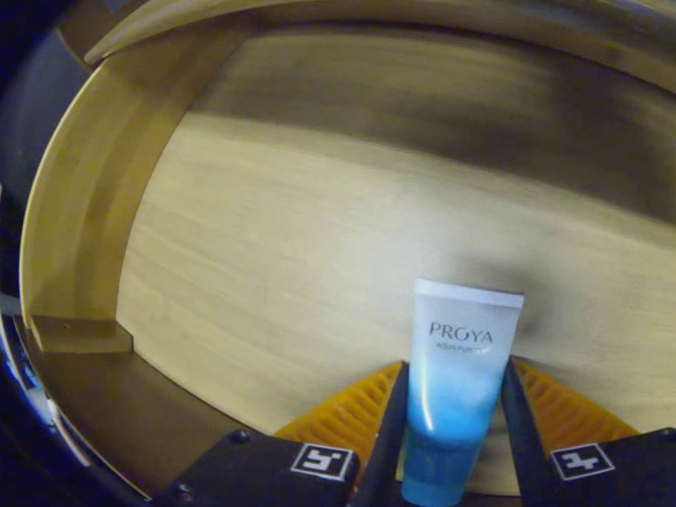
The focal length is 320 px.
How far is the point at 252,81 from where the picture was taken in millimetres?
199

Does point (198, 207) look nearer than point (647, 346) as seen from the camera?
No

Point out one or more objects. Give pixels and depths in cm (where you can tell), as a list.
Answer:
- tube [461,346]
- ribbed wedge [347,413]: 10.5 cm
- small square marker [323,462]

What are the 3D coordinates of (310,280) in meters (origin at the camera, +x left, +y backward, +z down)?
(0.014, -0.160, 0.015)

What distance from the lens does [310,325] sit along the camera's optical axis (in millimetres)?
158

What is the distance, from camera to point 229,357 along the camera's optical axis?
0.569 ft

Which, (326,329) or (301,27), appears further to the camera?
(301,27)

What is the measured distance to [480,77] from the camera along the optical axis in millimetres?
140

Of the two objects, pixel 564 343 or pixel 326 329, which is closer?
pixel 564 343

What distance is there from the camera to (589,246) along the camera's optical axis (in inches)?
4.50

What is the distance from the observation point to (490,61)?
13.8 cm

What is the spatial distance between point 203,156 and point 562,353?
0.824 ft

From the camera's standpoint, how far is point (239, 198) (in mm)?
183

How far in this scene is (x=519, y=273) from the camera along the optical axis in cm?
12.6

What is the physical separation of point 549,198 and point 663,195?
6.8 centimetres

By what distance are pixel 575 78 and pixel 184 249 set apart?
0.264 meters

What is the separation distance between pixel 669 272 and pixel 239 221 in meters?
0.234

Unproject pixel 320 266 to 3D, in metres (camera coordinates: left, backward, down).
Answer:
(0.009, -0.159, 0.007)
